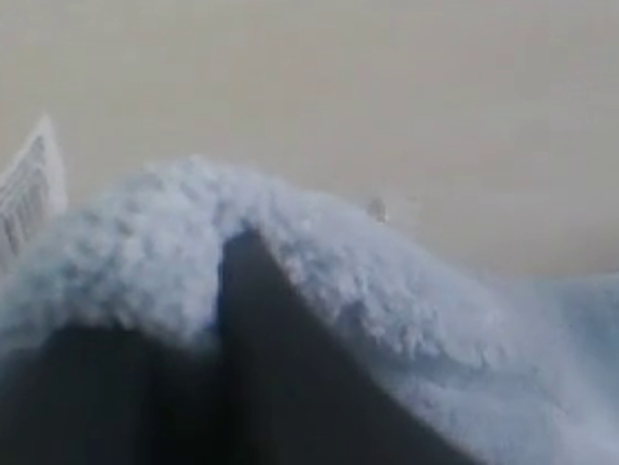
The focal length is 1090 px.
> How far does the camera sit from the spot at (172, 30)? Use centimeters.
Maybe 58.0 centimeters.
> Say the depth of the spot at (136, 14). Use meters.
Its depth is about 0.582 meters.
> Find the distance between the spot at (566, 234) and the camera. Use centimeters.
The spot at (566, 234) sits about 54.7 centimeters away.
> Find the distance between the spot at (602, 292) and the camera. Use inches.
Looks like 18.6 inches.
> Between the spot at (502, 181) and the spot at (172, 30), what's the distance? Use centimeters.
Best guess: 18.8 centimeters.
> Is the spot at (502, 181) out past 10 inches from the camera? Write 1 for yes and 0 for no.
1
